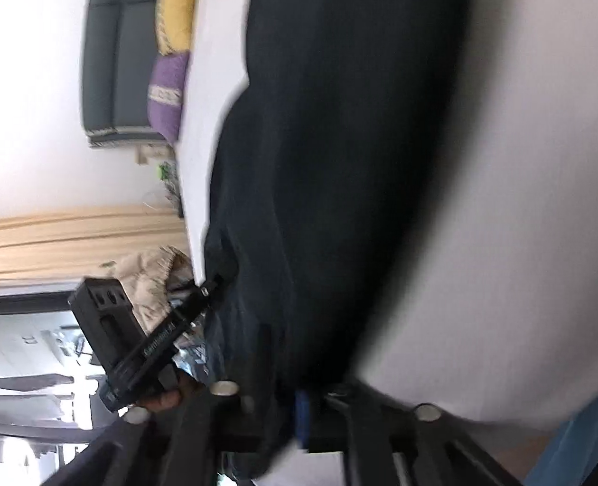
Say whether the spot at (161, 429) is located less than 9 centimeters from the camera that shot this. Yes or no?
Yes
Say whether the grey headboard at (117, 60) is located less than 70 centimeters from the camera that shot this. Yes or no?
No
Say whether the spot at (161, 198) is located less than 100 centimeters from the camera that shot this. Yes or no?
No
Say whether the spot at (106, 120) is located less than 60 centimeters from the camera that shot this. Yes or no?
No
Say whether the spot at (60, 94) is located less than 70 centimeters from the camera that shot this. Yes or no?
No
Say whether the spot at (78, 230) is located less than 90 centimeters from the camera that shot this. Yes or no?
No
